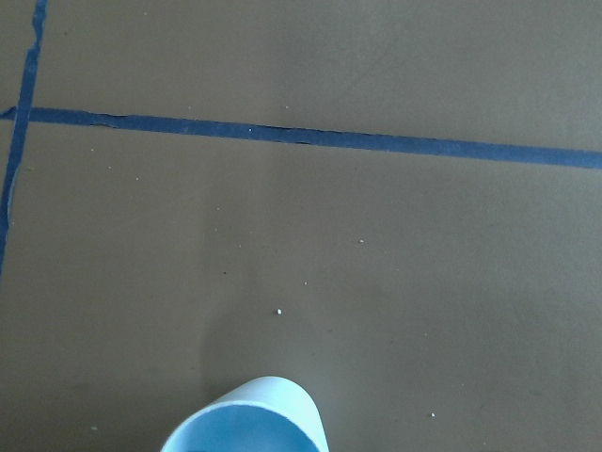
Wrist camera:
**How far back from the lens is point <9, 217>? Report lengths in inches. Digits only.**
11.1

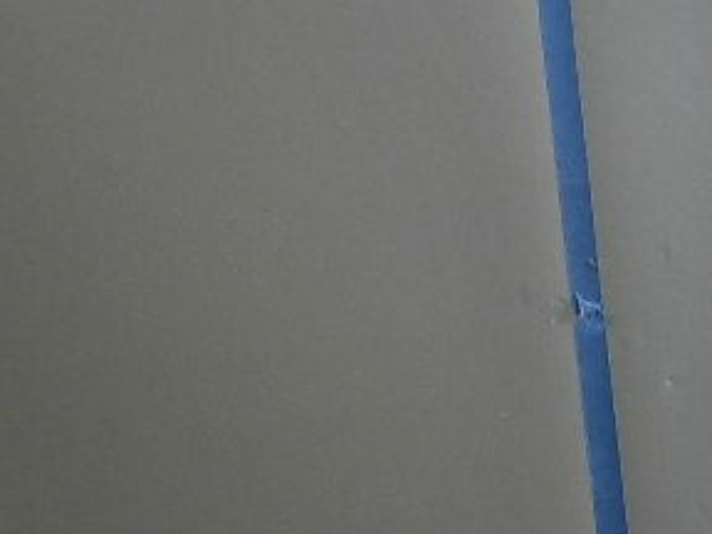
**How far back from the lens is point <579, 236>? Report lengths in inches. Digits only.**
14.0

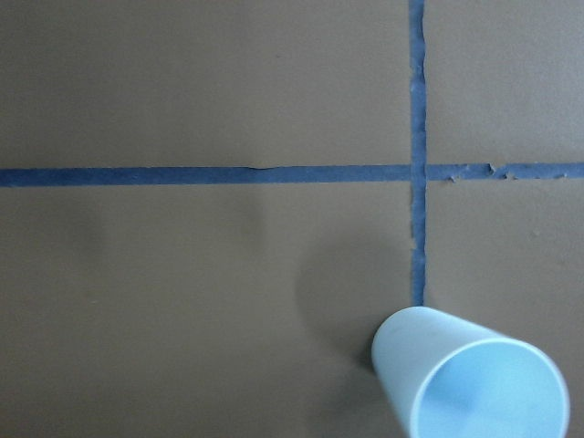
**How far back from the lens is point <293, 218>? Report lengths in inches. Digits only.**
10.0

